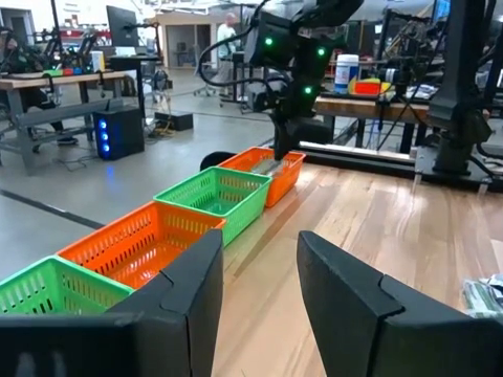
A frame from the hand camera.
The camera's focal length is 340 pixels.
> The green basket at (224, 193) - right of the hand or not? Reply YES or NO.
NO
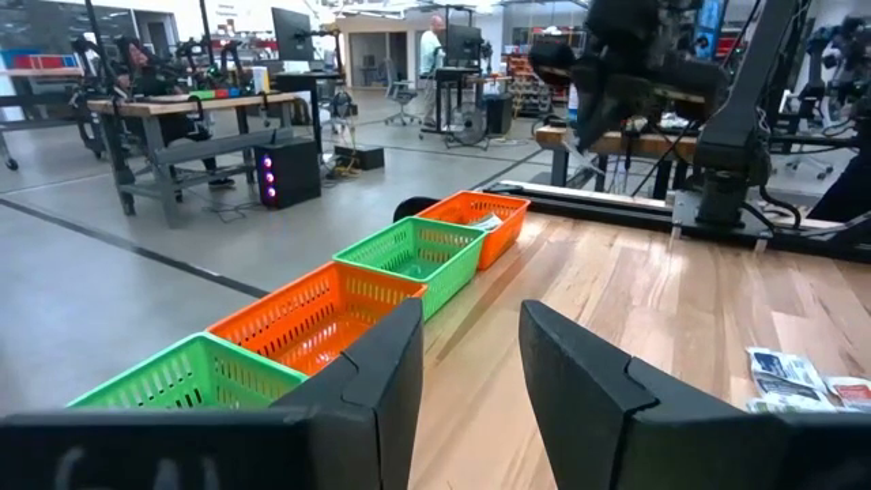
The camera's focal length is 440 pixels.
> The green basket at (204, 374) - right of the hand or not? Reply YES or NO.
NO
